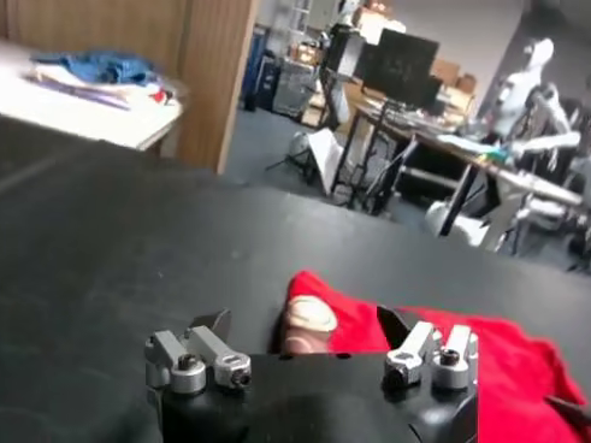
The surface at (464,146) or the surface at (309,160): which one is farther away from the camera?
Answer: surface at (309,160)
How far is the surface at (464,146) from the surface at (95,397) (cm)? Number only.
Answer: 199.3
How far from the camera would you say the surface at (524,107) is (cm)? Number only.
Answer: 258.4
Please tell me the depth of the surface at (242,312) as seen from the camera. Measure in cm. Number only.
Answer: 32.4
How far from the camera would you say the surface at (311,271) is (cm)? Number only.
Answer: 42.3
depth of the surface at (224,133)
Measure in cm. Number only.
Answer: 99.2
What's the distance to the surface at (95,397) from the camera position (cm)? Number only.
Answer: 21.4
